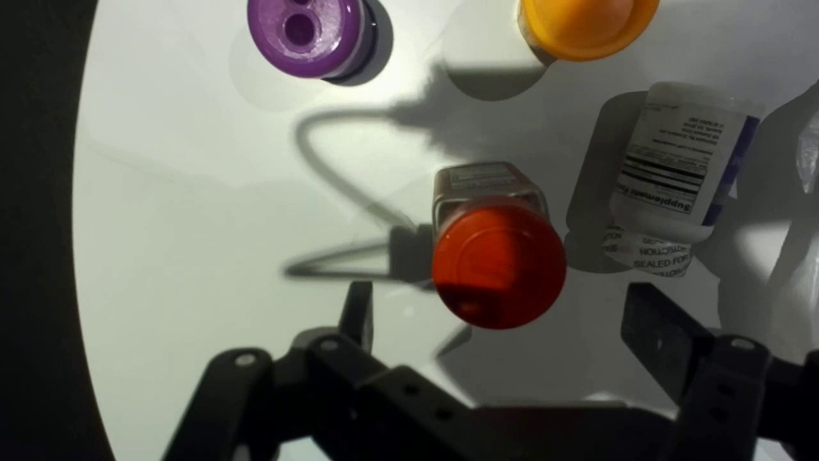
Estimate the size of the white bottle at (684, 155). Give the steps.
Actual size: about 6.6 cm
Opposite edges: (654, 237), (710, 89)
Size in the image = sqrt((710 - 654)^2 + (237 - 89)^2) = 158 px
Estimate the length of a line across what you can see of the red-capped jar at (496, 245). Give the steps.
Actual size: about 4.1 cm
Opposite edges: (436, 245), (562, 245)
Size in the image = 562 - 436 = 126 px
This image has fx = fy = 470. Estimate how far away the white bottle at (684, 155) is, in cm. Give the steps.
Distance = focal length * actual size / size in the image = 470 * 6.6 / 158 = 19.6 cm
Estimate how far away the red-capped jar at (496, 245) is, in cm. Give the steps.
Distance = focal length * actual size / size in the image = 470 * 4.1 / 126 = 15.3 cm
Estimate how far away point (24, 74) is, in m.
0.257
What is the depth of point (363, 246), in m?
0.272
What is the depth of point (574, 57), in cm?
18.3
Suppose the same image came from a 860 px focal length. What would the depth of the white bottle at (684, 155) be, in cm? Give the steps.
Distance = focal length * actual size / size in the image = 860 * 6.6 / 158 = 35.9 cm
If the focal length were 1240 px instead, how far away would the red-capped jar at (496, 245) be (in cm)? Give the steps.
Distance = focal length * actual size / size in the image = 1240 * 4.1 / 126 = 40.3 cm
